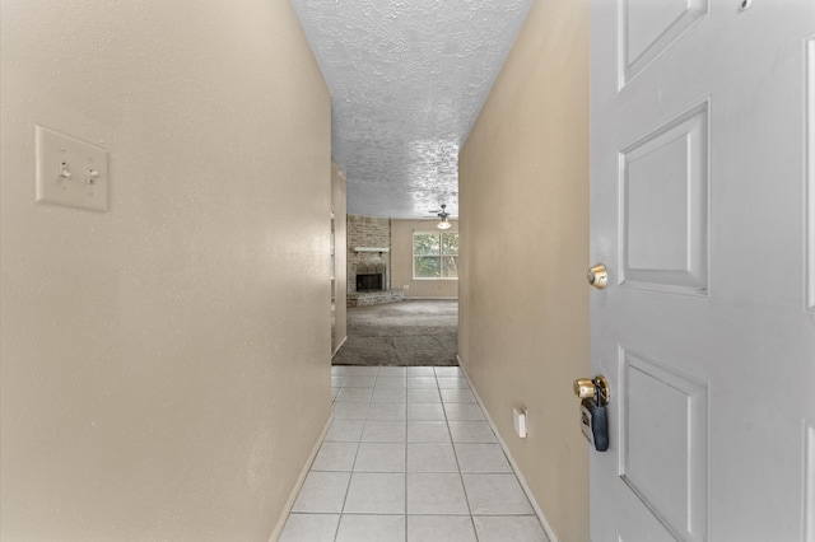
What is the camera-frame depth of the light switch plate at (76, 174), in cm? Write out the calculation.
Opposite edges: (36, 125), (107, 211)
Actual span across the line of sight ≈ 18.8 cm
Apparent span = √((107 − 36)² + (211 − 125)²) = 112 px
Focal length ≈ 340 px
Depth = focal length × actual span / apparent span = 340 × 18.8 / 112 = 57.1 cm
